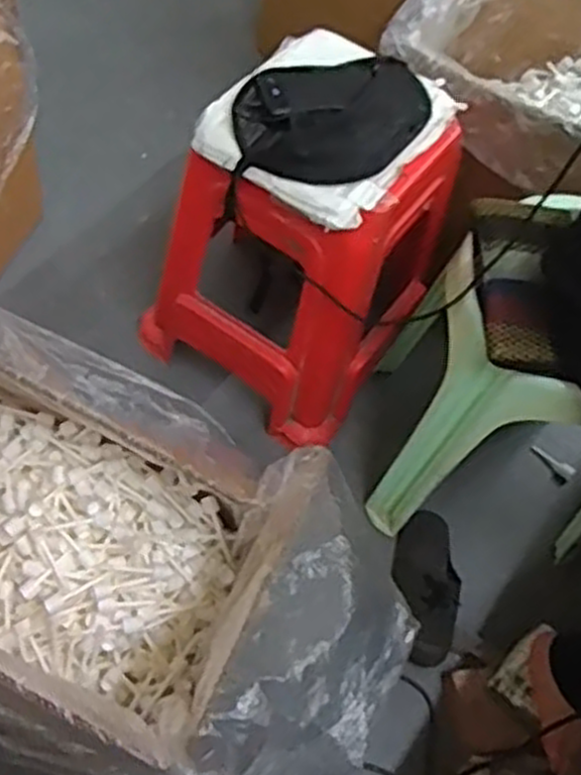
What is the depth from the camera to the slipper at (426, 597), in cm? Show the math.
Edges: (411, 515), (443, 661)
True size across the line of sight ≈ 22.0 cm
Apparent size = √((443 − 411)² + (661 − 515)²) = 149 px
Focal length ≈ 790 px
Distance = focal length × true size / apparent size = 790 × 22.0 / 149 = 116.6 cm
